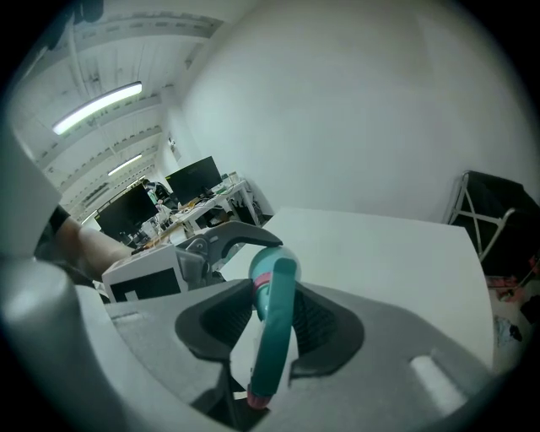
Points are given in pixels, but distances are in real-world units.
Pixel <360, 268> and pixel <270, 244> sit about 10.7 inches from each other.
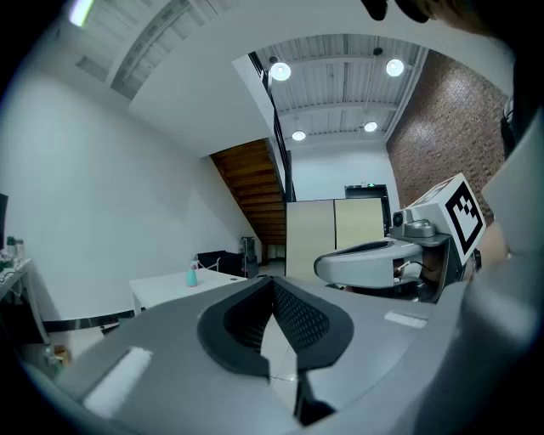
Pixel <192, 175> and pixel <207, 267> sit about 59.8 inches from each other.
